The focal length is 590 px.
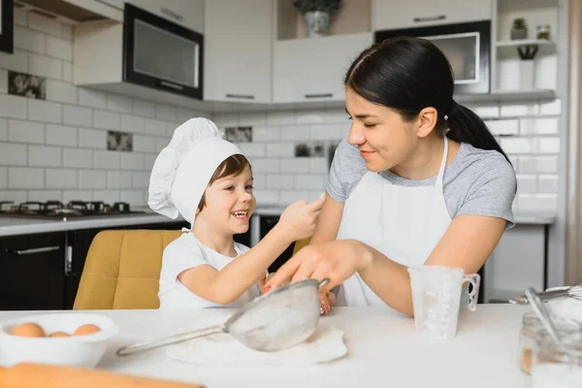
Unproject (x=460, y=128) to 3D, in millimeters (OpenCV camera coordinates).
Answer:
(436, -169, 1531)

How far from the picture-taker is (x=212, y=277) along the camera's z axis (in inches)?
48.1

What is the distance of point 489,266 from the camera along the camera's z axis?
11.7ft

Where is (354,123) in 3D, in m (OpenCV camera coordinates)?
(0.15, -0.17, 1.42)

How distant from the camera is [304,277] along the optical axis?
977 millimetres

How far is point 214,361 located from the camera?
0.82 m

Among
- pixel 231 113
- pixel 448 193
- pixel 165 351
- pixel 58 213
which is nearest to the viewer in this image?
pixel 165 351

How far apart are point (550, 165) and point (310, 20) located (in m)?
1.76

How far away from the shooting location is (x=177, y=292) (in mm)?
1325

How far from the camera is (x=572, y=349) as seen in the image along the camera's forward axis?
0.66 meters

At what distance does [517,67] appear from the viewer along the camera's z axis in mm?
3639

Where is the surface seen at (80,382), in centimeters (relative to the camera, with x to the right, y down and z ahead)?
(-23, 20, 64)

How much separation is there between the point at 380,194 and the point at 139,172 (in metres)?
2.36

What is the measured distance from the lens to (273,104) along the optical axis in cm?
393

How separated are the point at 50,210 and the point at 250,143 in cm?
189

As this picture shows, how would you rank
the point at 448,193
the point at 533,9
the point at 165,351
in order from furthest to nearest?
the point at 533,9, the point at 448,193, the point at 165,351

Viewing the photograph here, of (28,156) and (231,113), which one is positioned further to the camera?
(231,113)

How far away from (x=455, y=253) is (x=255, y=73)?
9.29ft

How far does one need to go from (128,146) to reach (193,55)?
0.67 meters

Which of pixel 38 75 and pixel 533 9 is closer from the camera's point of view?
pixel 38 75

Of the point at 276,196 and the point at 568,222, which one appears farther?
the point at 276,196

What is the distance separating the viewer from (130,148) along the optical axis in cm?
354

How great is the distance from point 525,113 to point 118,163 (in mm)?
2466
